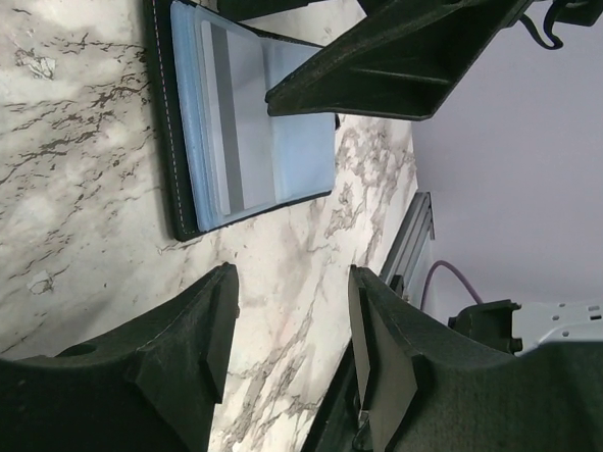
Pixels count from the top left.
Estimate the distance between the camera and the surface at (88, 2).
(A) 50.1 centimeters (B) 26.6 centimeters (C) 14.1 centimeters (D) 7.5 centimeters

(C)

Which is closer to where the photo was taken from, the holder at pixel (241, 129) or the surface at (211, 293)?
(A) the holder at pixel (241, 129) (B) the surface at (211, 293)

(B)

I'd like the distance from the camera to the surface at (146, 173).
(A) 8.8 centimeters (B) 16.4 centimeters

(B)

Distance of the surface at (495, 224) from the lens?
(A) 63.8 centimeters (B) 15.9 centimeters (C) 31.9 centimeters

(A)

i need the depth for the surface at (32, 290)
(A) 12.6 centimeters (B) 25.9 centimeters (C) 53.3 centimeters

(A)

If I drew a straight line from the holder at pixel (241, 129) to the surface at (146, 173), how long would it be?
(A) 3.1 centimeters (B) 5.6 centimeters

(B)

